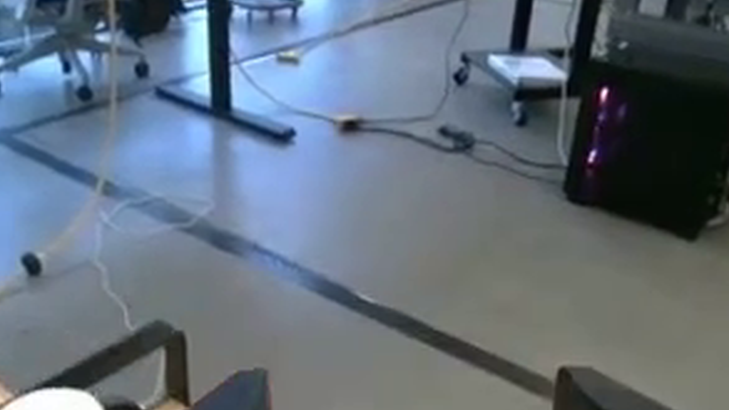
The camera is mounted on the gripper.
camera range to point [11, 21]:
3.4 m.
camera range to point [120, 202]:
2.5 m.
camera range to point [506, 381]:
1.8 m.
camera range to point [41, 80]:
3.4 m.
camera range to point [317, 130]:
3.1 m.
